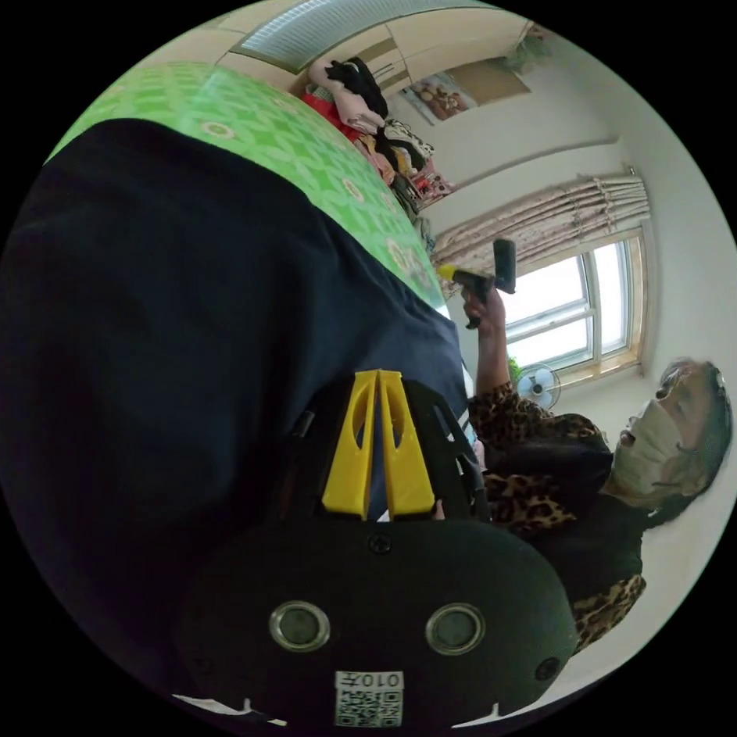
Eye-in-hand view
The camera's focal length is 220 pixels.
A string stretched from the point at column 454, row 247 to the point at column 395, row 184 would measure 0.9 m.
Seen from the camera, of the point at column 562, row 363 and the point at column 484, row 198 the further one is the point at column 562, row 363.
From the viewpoint of this photo, the point at column 434, row 192 is 1.9 m away.
In this photo, of the point at column 420, row 493 and the point at column 534, row 349, the more distant one is the point at column 534, row 349.
